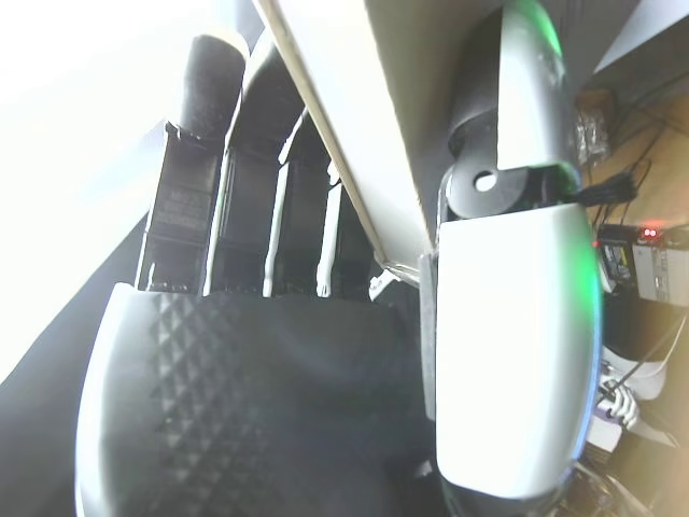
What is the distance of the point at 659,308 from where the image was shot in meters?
0.81

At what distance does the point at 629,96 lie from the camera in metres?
0.93

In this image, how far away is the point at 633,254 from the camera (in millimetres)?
748

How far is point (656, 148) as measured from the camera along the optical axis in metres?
0.78

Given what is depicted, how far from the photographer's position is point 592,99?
37.60 inches

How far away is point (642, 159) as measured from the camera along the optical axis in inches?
31.25

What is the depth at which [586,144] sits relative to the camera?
91.7 cm

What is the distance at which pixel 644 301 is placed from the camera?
2.704ft

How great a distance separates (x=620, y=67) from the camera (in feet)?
2.99
